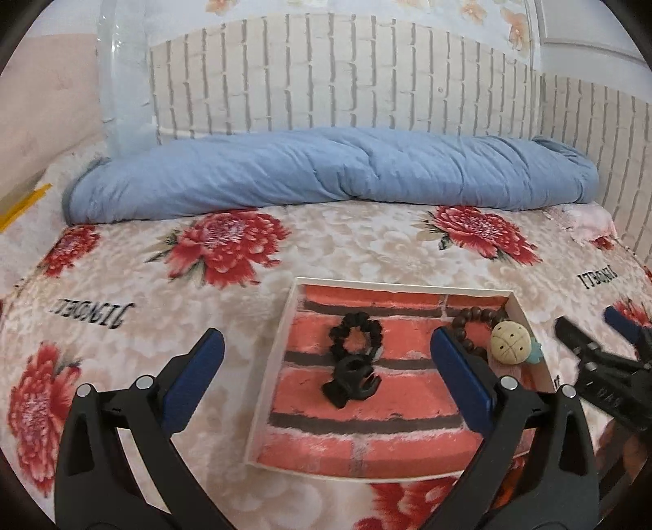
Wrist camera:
Looking through the camera, the rolled blue quilt at (x=326, y=175) is about 557 mm away.
Looking through the camera, the floral bedspread at (x=122, y=285) is about 356 mm away.
Looking through the camera, the shallow white box at (x=272, y=379) is about 229 mm away.
Looking through the camera, the spot at (x=238, y=458) is about 168 mm away.
Looking through the camera, the black scrunchie at (x=356, y=332) is about 297 mm away.
Looking through the camera, the brick-patterned wall at (x=346, y=82) is about 770 mm away.
The distance from the floral bedspread at (x=122, y=285) to the brick-patterned wall at (x=346, y=82) is 943 mm.
Straight-line distance, the rolled blue quilt at (x=326, y=175) to the shallow white box at (x=272, y=379): 458 mm.
